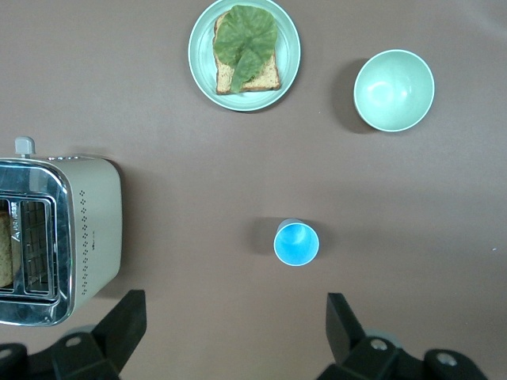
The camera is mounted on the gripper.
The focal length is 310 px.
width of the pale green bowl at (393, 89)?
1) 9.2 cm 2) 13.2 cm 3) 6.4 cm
2
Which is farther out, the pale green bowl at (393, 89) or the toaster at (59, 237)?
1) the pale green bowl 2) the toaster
1
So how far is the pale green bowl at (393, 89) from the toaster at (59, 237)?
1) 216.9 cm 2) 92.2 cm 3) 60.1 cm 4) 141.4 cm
3
